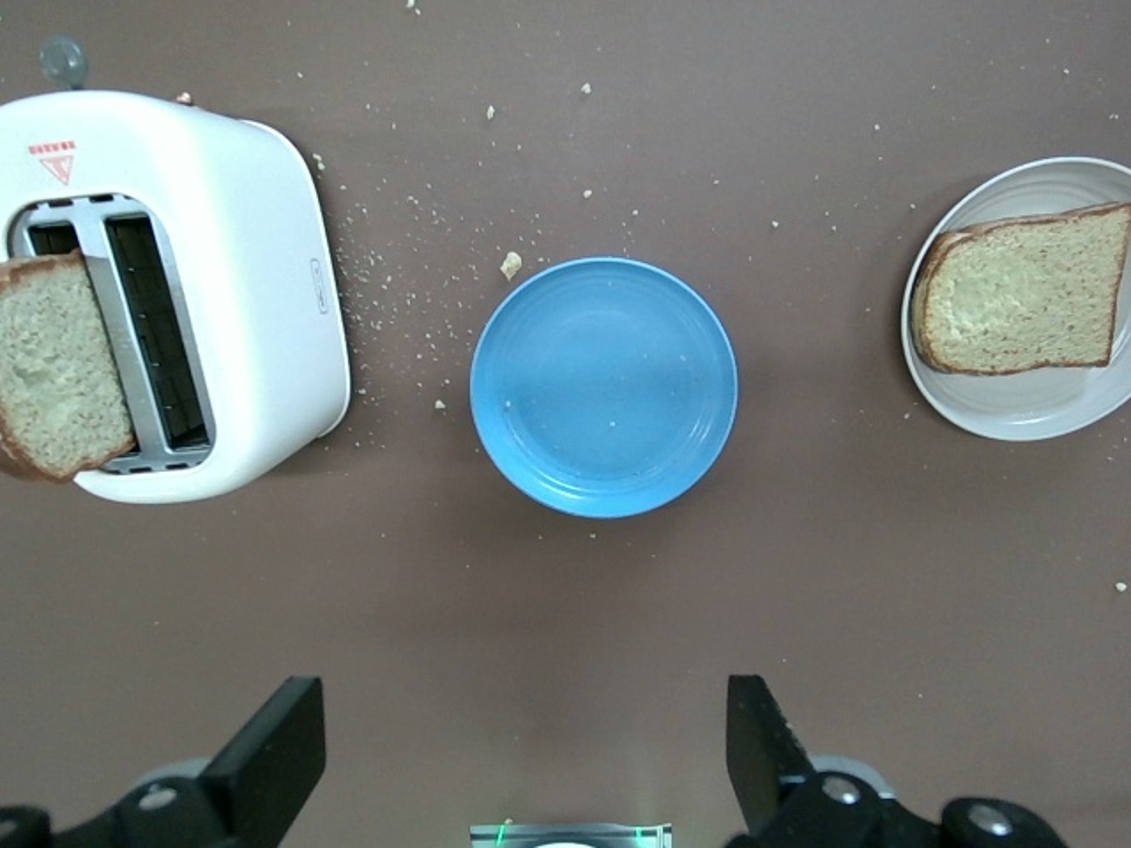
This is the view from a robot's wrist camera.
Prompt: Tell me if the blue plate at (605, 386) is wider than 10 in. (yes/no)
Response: no

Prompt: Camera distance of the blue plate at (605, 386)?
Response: 20.7 in

